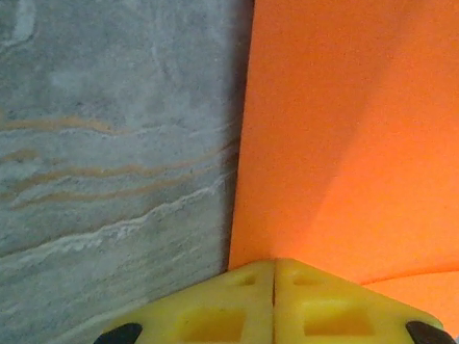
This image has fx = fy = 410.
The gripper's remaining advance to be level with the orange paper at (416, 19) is 1.3 in.
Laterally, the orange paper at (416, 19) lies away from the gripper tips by 1.4 in to the right.
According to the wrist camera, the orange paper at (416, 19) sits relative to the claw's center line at 2.1 in up.
